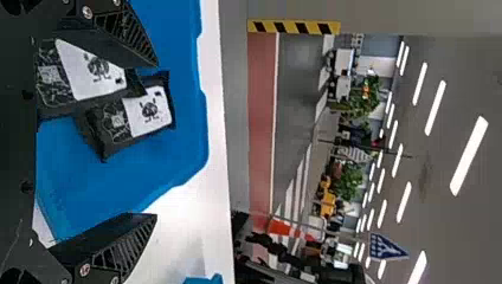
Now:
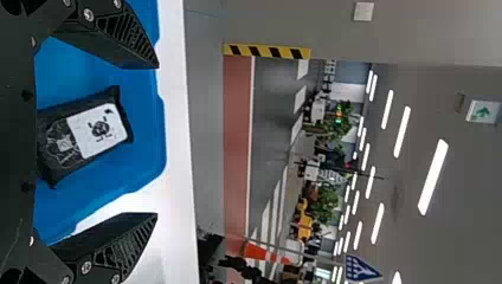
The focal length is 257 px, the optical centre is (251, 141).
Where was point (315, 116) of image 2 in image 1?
[340, 92]
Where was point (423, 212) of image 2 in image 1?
[455, 192]
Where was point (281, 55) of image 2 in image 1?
[308, 30]
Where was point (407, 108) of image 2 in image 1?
[443, 82]
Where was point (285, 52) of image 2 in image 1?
[313, 27]
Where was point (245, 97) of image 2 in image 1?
[269, 75]
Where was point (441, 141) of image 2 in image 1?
[480, 118]
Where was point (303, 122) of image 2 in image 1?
[328, 99]
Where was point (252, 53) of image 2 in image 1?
[278, 30]
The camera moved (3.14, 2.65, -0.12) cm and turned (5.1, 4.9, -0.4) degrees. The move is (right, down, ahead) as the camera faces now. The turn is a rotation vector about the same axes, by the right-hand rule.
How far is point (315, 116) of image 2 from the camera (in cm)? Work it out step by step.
Match in image 1: (340, 92)
Lens distortion: small
Corrected for the turn = (340, 92) rotated by (-5.1, -4.9, 0.4) degrees = (315, 117)
Parallax in y = 117 - 116 = 1 px, too small to triangulate
Depth ≈ 943.5 cm
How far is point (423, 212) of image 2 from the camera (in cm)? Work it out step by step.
Match in image 1: (455, 192)
Lens distortion: small
Corrected for the turn = (455, 192) rotated by (-5.1, -4.9, 0.4) degrees = (425, 214)
Parallax in x = 425 - 423 = 2 px, too small to triangulate
Depth ≈ 418.7 cm
